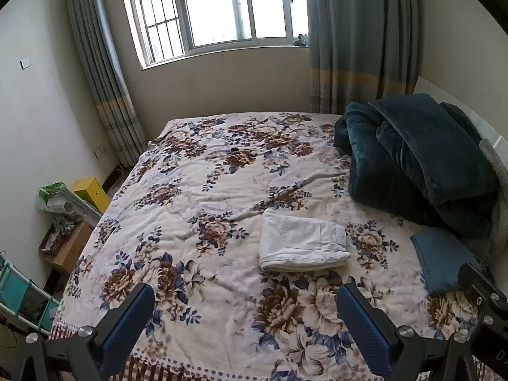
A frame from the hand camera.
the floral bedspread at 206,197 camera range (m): 1.024
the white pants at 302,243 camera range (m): 0.765
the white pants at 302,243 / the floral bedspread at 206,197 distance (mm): 500
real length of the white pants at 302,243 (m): 0.324
